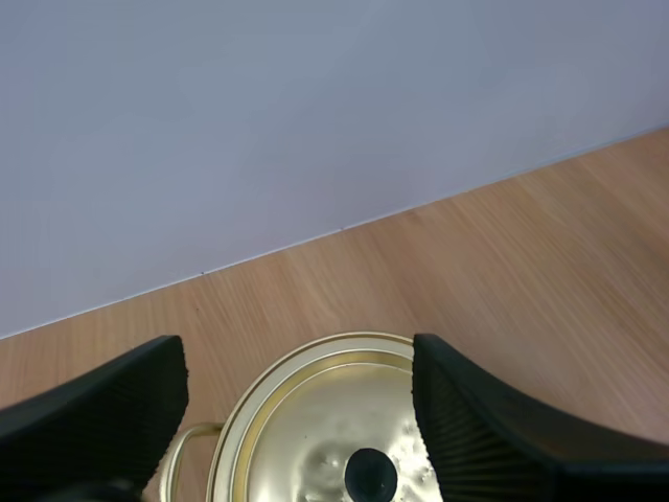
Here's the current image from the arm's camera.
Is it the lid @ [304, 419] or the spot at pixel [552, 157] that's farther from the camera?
spot at pixel [552, 157]
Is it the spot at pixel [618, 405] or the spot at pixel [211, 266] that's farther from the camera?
spot at pixel [211, 266]
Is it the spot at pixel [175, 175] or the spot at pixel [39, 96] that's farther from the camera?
spot at pixel [175, 175]
